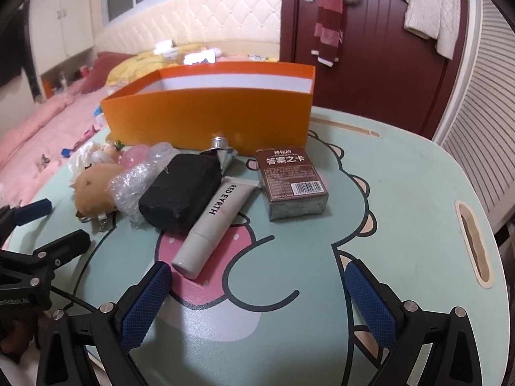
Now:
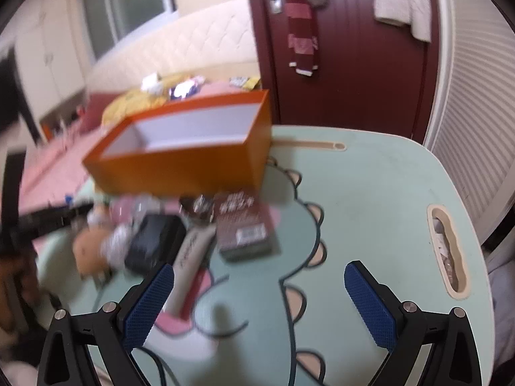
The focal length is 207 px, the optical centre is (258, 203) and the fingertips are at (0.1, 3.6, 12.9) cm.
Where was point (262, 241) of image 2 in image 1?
[320, 197]
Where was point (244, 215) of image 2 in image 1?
[296, 169]
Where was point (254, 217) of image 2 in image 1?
[308, 173]
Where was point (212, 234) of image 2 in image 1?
[253, 188]
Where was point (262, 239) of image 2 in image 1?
[321, 193]
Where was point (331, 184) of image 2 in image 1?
[370, 164]
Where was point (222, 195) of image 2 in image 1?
[267, 150]
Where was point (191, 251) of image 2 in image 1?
[227, 202]
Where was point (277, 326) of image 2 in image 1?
[332, 296]
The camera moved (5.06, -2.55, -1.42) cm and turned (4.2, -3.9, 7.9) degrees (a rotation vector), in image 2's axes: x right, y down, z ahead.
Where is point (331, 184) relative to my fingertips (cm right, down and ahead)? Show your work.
Match in image 1: (370, 164)
Lens distortion: too large to triangulate
Depth by eye ≈ 20.0 cm
Right of the camera ≈ 7.4 cm
Down from the camera ≈ -1.9 cm
From the fingertips = (right, down, depth) - fingertips = (7.4, -1.9, 20.0) - (0.1, 3.6, 12.9) = (7.3, -5.5, 7.1) cm
Between the fingers? no
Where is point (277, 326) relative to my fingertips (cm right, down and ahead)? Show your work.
Match in image 1: (332, 296)
Lens distortion: too large to triangulate
Depth by eye ≈ 11.8 cm
Right of the camera ≈ 1.2 cm
Down from the camera ≈ 8.0 cm
From the fingertips = (right, down, depth) - fingertips = (1.2, 8.0, 11.8) - (0.1, 3.6, 12.9) = (1.1, 4.4, -1.1) cm
Between the fingers? no
